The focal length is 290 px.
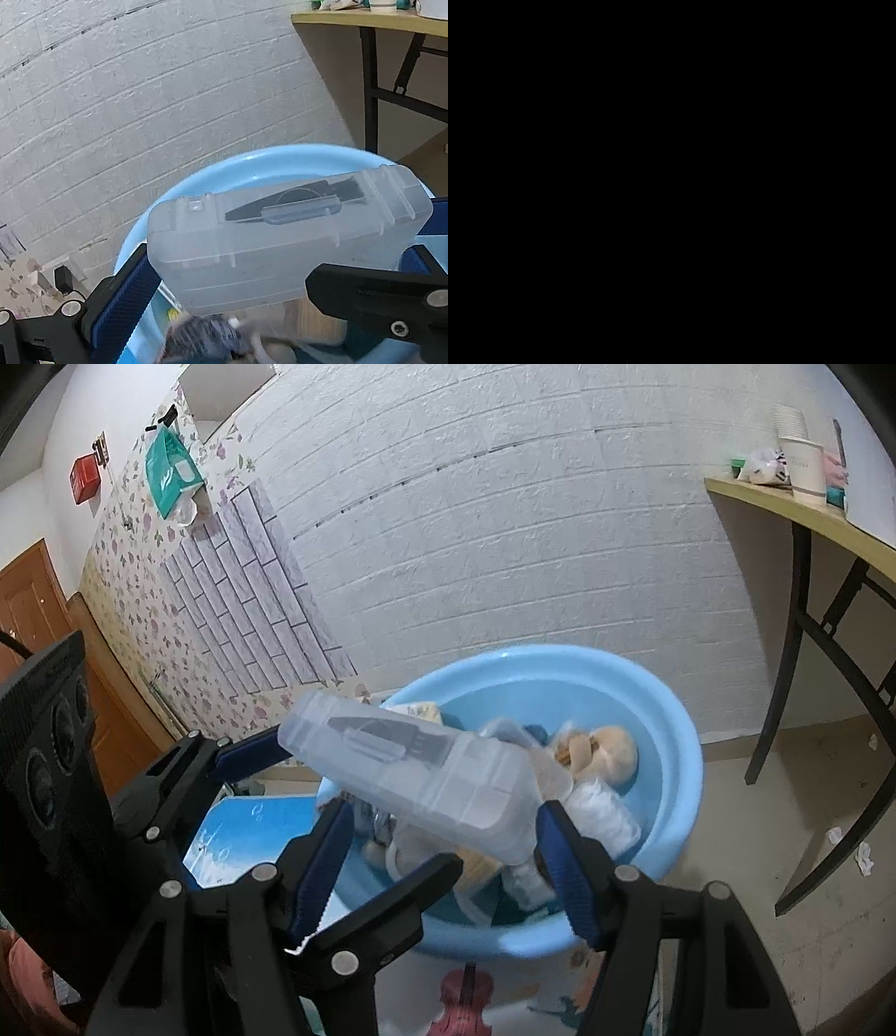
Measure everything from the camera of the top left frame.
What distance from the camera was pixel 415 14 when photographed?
357 millimetres

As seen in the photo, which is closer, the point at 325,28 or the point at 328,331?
the point at 328,331

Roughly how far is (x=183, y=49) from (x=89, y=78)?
218 mm

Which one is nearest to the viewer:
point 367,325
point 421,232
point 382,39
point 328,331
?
point 367,325

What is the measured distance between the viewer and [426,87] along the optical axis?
899mm

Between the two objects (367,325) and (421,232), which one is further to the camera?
(421,232)

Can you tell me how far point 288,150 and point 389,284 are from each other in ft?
0.792

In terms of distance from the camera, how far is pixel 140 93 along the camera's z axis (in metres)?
0.610

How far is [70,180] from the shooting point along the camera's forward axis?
63.1 cm

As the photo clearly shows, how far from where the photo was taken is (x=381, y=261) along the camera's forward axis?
10.5 centimetres

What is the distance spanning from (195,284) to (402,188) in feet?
0.290

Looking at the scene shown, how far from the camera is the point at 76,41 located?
1.659ft

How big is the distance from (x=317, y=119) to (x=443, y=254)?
727 mm

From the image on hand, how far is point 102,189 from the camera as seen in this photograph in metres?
0.674

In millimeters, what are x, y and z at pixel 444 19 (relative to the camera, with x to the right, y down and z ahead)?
(320, -245, 291)

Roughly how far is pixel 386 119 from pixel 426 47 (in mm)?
409

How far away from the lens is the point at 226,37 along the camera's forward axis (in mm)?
617

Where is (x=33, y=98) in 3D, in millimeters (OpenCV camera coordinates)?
(-426, -166, 519)

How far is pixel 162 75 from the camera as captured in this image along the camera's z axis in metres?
0.610

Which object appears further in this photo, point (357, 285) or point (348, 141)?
point (348, 141)

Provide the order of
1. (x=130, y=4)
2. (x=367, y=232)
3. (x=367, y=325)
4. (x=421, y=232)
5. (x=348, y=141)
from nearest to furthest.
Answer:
(x=367, y=325)
(x=367, y=232)
(x=421, y=232)
(x=130, y=4)
(x=348, y=141)

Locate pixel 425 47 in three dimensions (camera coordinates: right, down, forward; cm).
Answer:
(50.1, -34.4, 55.2)

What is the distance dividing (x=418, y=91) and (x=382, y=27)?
677 millimetres
